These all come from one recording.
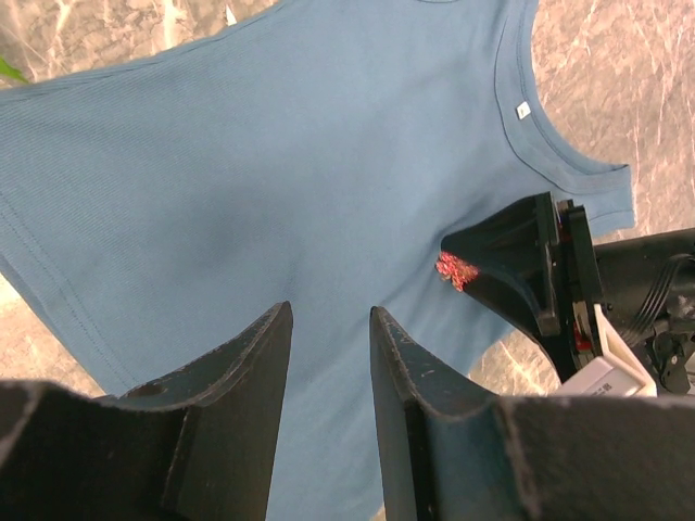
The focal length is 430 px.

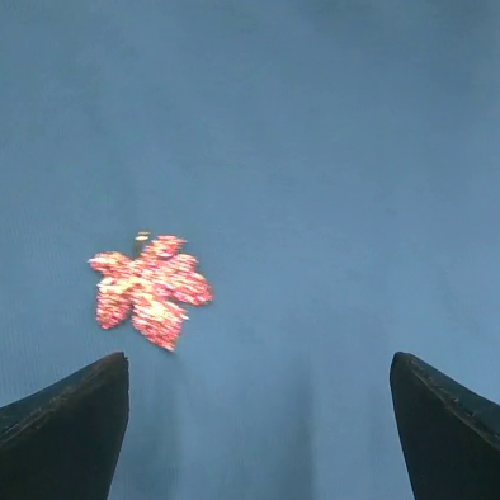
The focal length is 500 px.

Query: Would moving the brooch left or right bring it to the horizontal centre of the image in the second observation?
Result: right
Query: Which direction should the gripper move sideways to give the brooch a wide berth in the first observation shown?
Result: left
